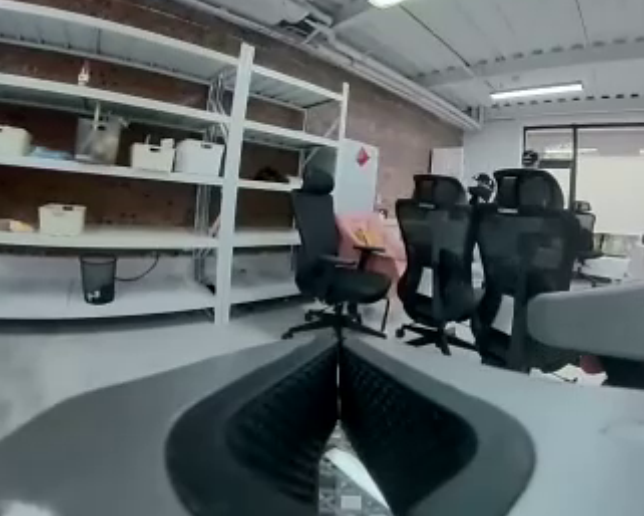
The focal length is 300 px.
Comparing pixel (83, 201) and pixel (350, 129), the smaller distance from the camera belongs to pixel (83, 201).
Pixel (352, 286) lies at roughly 6.2 feet from the camera.
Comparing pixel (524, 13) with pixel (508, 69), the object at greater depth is pixel (508, 69).
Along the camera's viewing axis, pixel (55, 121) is 5.3 feet out.
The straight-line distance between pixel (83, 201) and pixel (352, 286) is 6.7 feet.
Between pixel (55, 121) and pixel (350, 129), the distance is 9.8 feet.
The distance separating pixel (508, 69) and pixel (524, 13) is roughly 3.5 feet.
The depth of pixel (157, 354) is 5.5 feet.
